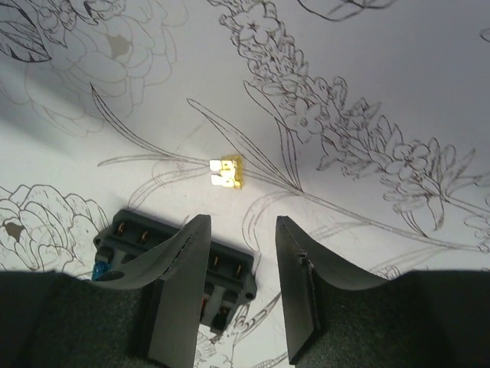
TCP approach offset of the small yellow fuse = 0.040 metres.
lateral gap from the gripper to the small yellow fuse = 0.006 metres to the left.
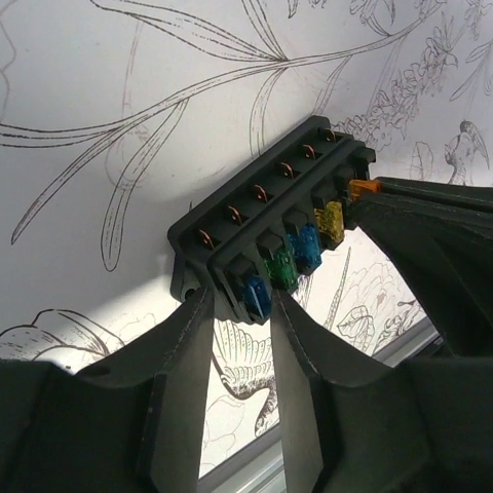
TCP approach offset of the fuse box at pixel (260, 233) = 0.019 metres.
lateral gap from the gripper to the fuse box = 0.012 metres to the right.
